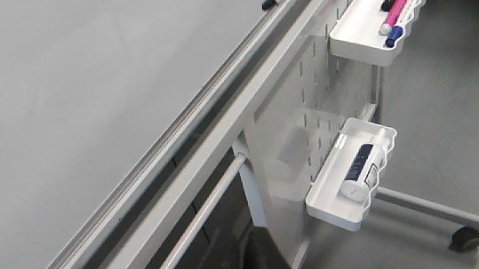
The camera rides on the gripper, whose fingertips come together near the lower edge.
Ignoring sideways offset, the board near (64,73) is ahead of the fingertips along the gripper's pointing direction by 11cm.
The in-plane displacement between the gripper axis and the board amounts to 8cm left and 3cm up.
